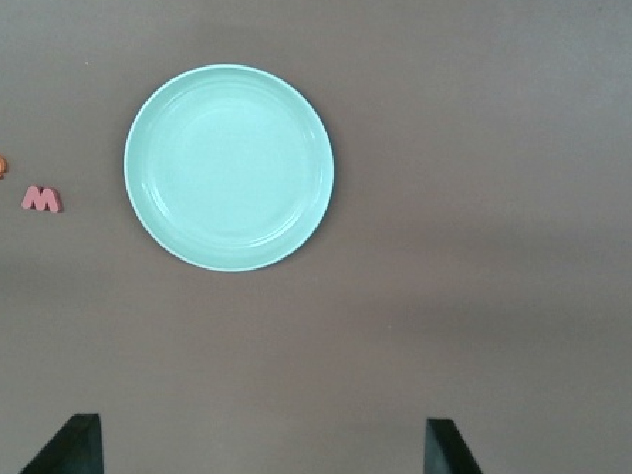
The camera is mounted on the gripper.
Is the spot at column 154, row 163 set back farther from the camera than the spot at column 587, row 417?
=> no
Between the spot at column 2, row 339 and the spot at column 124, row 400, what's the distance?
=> 14.6 cm
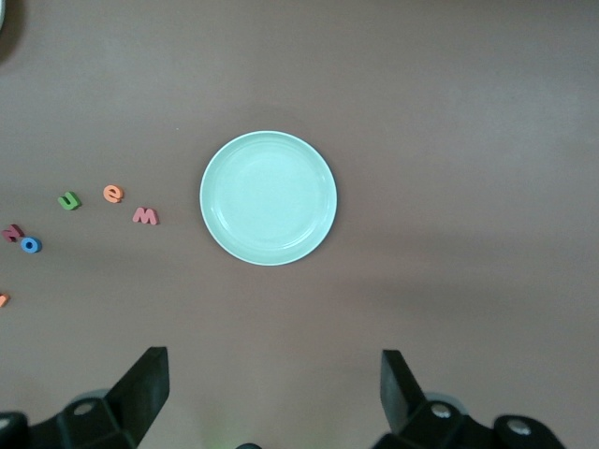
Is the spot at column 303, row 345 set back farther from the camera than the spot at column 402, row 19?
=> yes
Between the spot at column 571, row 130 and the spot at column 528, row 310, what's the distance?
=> 29.0 cm
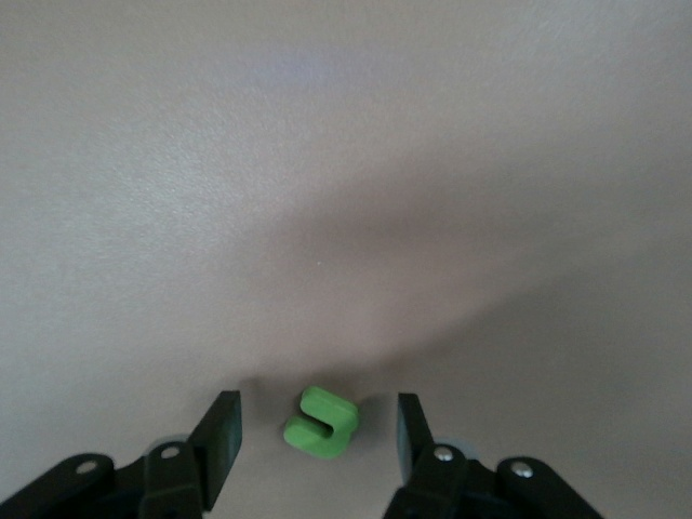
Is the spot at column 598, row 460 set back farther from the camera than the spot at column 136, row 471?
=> yes
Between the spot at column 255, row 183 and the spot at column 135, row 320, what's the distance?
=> 7.2 cm
